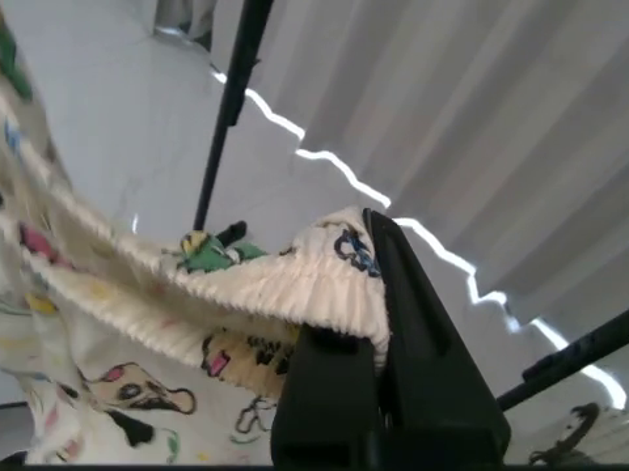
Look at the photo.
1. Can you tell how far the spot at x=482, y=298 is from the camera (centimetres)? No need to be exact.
The depth is 146 centimetres.
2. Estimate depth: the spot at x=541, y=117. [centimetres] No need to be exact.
Around 116 centimetres.
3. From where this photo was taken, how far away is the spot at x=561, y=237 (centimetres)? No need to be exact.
The spot at x=561, y=237 sits about 125 centimetres away.
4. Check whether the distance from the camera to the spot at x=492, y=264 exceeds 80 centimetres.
yes
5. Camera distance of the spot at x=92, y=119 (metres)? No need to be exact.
Somewhere near 1.32 metres.
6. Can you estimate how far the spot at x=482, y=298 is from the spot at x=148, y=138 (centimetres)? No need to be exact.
Close to 124 centimetres.
